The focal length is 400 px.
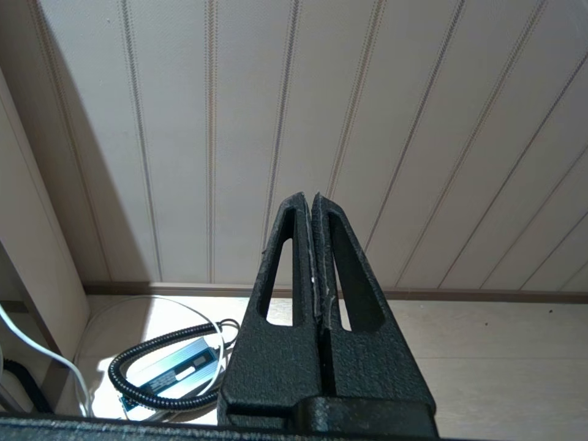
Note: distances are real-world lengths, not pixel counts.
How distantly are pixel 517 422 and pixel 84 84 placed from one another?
949mm

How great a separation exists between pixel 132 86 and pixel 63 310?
457 millimetres

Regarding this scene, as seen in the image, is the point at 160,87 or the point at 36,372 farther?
the point at 36,372

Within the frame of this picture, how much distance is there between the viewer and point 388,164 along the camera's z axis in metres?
0.694

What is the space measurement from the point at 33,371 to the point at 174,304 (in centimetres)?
31.1

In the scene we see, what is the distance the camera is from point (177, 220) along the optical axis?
2.627 ft

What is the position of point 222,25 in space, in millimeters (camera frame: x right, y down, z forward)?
(-99, -267, 534)

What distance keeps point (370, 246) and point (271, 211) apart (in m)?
0.223

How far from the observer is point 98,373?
79.4 cm

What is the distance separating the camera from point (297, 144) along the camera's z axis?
0.671 m

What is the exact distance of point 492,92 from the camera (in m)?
0.593

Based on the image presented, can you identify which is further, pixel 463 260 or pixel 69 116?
pixel 463 260

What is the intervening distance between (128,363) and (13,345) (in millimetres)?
258

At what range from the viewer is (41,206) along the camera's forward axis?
666 mm

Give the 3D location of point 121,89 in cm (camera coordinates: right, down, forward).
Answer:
(-27.0, -20.5, 60.2)

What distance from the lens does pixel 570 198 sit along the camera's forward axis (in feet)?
2.404

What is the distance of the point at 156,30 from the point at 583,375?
1000 millimetres

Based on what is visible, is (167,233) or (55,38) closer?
(55,38)

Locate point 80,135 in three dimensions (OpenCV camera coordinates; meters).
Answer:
(-0.366, -0.147, 0.655)

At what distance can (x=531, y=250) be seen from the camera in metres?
0.835

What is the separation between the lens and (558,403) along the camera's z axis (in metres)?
0.772
